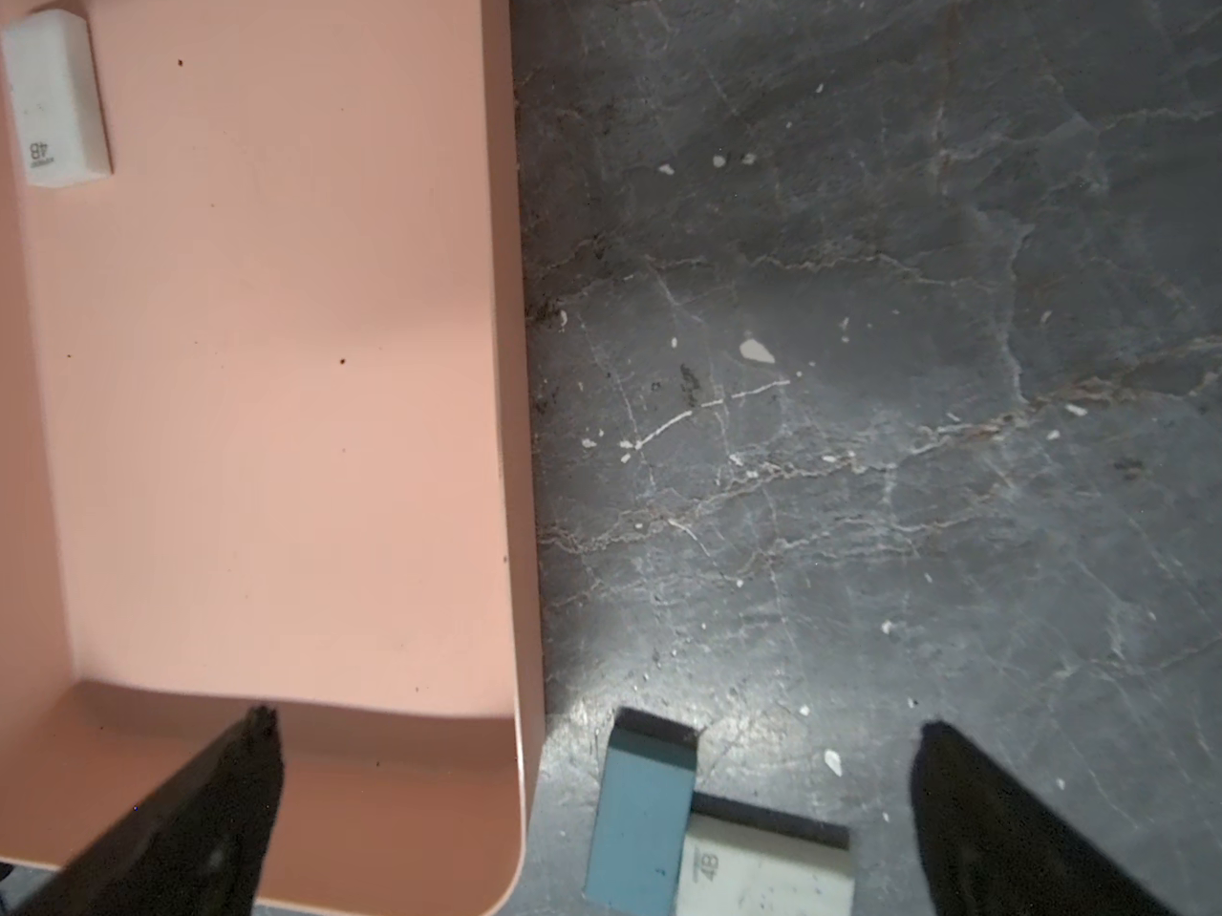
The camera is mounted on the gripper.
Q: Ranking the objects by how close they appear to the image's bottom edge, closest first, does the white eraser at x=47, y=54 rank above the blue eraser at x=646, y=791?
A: No
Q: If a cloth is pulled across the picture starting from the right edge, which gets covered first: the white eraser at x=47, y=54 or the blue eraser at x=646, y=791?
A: The blue eraser
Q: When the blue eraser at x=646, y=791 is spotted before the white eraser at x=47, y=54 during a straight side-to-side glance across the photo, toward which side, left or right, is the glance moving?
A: Left
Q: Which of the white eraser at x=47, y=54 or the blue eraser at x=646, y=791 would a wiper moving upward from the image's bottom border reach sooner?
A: The blue eraser
